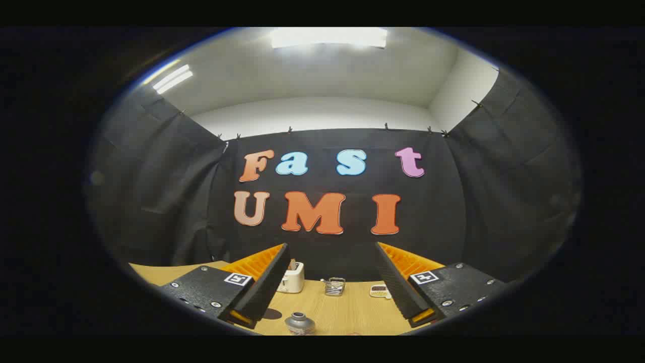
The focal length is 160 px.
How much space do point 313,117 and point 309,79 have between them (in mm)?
615

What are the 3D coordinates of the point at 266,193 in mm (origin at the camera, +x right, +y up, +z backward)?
(-406, -43, -1048)

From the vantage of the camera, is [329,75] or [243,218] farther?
[329,75]

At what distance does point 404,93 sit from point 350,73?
30.85 inches

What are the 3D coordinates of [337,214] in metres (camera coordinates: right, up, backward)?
(0.059, -0.171, -0.942)

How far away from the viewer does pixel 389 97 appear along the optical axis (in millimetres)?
1784

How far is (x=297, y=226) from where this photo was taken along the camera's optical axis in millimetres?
956

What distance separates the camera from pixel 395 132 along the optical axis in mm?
1065

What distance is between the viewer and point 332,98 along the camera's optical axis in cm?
178.2

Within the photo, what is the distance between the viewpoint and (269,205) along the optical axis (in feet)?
3.349

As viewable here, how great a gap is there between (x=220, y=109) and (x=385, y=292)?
2.969m

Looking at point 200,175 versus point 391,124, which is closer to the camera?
point 200,175

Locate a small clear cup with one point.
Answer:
(334, 287)

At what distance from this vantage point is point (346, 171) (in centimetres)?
101.2

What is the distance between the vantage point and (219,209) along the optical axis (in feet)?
3.367

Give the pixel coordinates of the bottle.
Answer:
(300, 323)

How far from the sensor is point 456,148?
35.75 inches

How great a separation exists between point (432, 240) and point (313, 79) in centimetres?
215.0

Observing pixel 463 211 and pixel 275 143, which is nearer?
pixel 463 211
